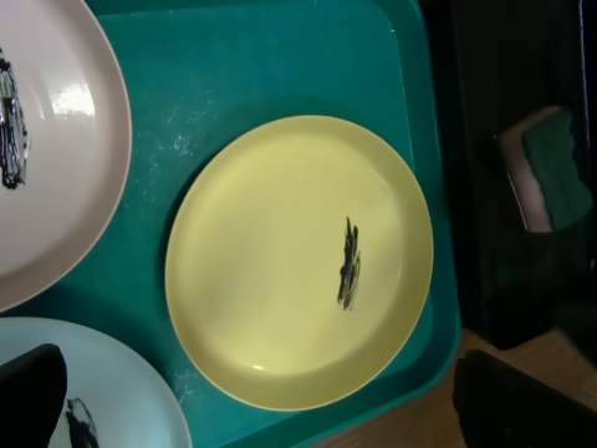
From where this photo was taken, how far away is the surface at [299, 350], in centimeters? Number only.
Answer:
27.6
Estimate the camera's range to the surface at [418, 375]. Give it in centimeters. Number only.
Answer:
32.1
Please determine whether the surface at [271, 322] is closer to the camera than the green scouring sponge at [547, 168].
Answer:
Yes
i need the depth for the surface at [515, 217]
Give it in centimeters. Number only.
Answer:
35.4
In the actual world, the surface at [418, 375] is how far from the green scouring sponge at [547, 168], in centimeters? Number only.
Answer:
18.7
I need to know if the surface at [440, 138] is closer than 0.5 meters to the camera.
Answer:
Yes
